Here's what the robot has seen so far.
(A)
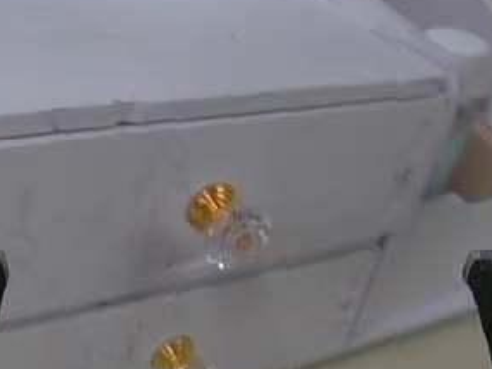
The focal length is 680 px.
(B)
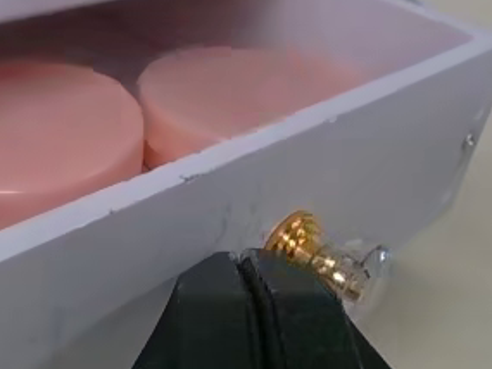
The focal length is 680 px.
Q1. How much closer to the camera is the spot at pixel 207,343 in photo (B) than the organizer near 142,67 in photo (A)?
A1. 9.9 centimeters

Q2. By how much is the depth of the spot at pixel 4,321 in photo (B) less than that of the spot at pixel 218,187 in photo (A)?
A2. 10.0 centimeters

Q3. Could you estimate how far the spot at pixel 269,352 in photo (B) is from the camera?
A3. About 7.1 centimeters

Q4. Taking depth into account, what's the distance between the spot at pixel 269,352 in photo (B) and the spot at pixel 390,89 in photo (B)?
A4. About 6.0 centimeters

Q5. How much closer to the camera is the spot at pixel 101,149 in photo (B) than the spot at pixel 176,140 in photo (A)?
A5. 4.1 centimeters

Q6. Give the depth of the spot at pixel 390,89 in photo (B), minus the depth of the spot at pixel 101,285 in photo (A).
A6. -5.0 centimeters

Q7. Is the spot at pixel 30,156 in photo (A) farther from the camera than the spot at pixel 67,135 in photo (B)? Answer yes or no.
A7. Yes

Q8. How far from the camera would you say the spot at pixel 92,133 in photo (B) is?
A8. About 11.9 centimeters

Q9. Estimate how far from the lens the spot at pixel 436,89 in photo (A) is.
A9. About 20.5 centimeters

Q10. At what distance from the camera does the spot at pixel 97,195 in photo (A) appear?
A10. About 15.2 centimeters

